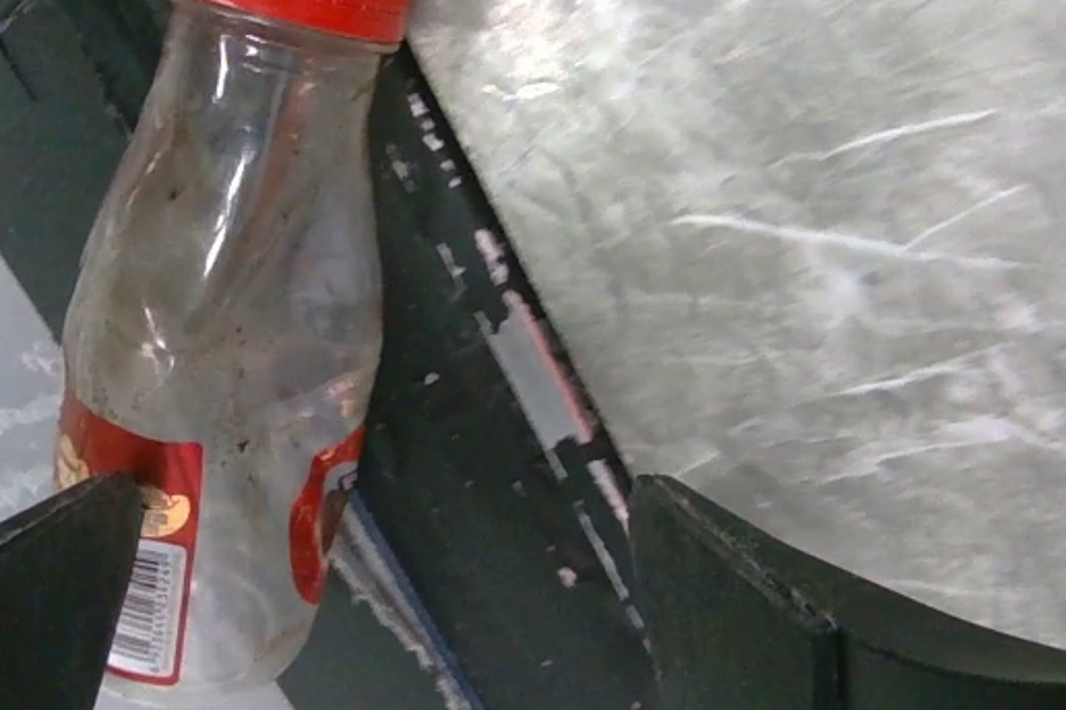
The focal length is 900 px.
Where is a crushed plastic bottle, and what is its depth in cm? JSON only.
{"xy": [224, 310], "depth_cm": 14.7}
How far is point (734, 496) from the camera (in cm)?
17.6
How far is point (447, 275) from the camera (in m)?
0.181
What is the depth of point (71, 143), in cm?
20.1
